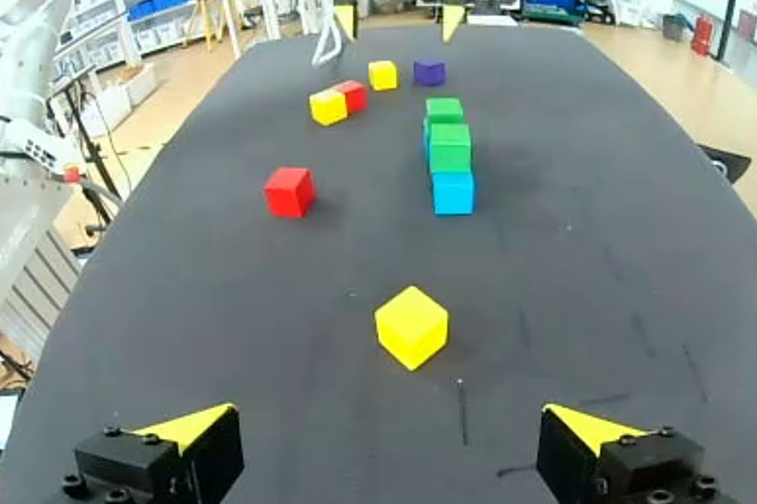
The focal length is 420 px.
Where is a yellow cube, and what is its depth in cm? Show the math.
Pixel: (412, 324)
Edges: (388, 302), (437, 350)
Size in pixels = √((437 − 388)² + (350 − 302)²) = 69 px
Actual size ≈ 4.0 cm
Depth = focal length × actual size ÷ size in pixels = 420 × 4.0 ÷ 69 = 24.3 cm
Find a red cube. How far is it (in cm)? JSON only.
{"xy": [289, 191], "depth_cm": 32.0}
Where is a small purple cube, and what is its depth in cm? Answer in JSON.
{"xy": [428, 73], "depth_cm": 49.8}
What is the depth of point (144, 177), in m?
0.419
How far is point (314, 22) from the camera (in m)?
2.642
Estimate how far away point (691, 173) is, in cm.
35.8
